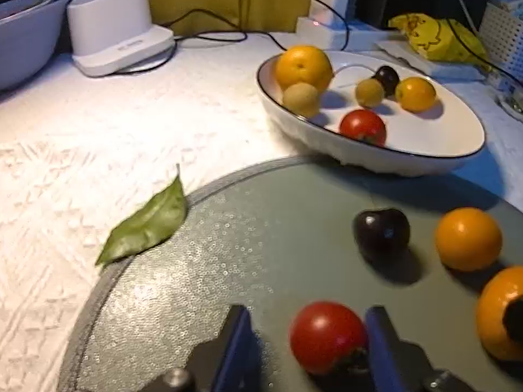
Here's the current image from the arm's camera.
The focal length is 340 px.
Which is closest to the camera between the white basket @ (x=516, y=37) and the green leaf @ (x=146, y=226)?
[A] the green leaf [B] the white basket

A

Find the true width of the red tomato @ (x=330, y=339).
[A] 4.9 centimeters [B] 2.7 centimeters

B

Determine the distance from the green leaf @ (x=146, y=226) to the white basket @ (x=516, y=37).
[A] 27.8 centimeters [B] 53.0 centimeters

B

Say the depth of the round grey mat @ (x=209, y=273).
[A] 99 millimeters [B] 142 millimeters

B

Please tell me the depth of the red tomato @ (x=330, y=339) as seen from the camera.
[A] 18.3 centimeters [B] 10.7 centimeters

B

